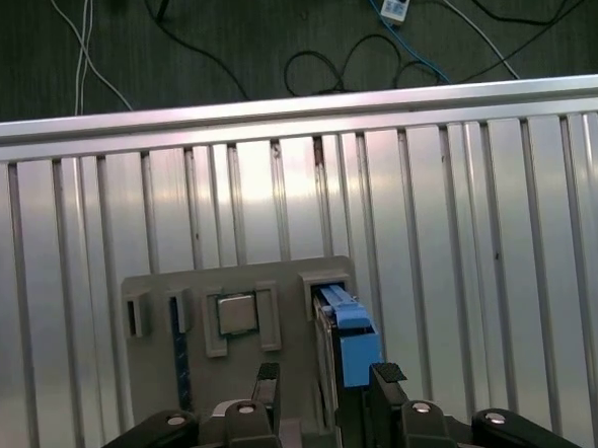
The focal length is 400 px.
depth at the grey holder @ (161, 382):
14 in
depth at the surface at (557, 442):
4 in
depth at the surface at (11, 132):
14 in
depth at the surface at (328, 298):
11 in
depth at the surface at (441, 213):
15 in
